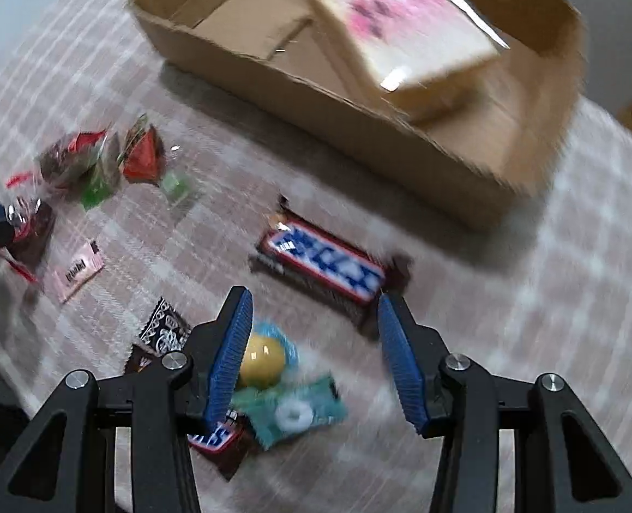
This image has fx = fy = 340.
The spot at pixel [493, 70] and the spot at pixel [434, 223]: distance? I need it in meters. 0.119 meters
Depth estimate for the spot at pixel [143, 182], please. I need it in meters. 0.191 meters
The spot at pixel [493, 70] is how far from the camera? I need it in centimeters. 17.7 centimeters
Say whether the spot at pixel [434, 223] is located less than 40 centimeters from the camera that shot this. Yes
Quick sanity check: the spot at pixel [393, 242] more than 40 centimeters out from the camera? No
